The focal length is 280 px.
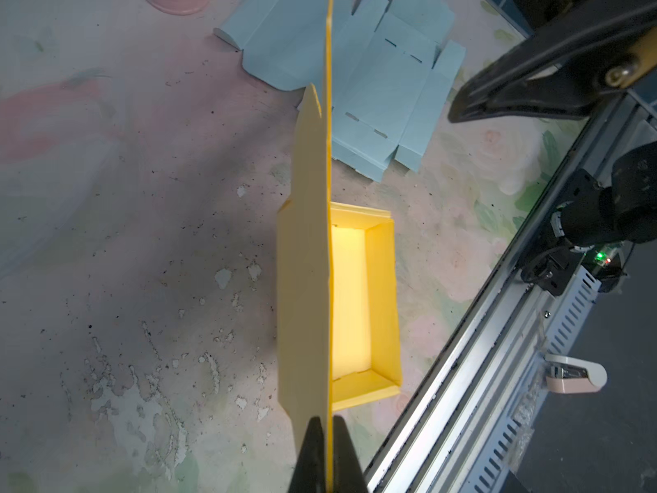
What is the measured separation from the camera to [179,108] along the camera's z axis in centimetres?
35.7

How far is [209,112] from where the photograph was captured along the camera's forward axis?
36.3cm

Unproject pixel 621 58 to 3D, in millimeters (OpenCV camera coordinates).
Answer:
(110, -66, 112)

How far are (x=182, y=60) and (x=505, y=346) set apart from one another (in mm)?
546

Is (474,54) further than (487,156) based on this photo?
Yes

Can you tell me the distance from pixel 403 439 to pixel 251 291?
23.4 cm

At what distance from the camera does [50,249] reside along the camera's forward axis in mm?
286

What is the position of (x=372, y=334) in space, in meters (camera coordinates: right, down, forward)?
(0.046, 0.087, 0.285)

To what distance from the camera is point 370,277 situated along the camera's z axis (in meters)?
0.299

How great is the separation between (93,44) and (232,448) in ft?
1.559

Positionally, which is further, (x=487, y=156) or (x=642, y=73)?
(x=487, y=156)

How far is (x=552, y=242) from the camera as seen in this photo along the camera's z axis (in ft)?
1.301

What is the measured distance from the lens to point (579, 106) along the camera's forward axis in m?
0.126

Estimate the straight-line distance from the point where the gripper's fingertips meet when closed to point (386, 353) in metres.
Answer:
0.190

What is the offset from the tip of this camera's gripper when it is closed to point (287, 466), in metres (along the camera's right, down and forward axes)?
(-0.040, 0.156, 0.181)

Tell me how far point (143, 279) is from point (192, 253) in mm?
55

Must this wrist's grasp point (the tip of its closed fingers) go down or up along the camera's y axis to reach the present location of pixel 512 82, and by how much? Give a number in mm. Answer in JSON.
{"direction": "up", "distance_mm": 111}

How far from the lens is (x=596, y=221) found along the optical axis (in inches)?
13.90

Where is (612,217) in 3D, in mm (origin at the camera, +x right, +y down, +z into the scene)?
(336, -30, 335)

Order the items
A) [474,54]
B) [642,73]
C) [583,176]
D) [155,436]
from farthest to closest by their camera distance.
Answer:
[474,54]
[583,176]
[155,436]
[642,73]

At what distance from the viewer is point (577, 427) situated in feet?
1.121

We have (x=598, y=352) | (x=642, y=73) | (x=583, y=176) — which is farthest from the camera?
(x=583, y=176)

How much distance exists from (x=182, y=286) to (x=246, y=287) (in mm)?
68

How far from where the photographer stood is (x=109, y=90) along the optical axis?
0.347 meters

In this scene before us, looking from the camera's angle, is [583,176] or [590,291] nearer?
[590,291]

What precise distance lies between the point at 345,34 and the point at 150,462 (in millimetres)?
553

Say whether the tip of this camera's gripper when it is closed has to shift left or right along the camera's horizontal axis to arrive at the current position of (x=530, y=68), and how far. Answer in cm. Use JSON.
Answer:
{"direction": "right", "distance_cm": 6.9}
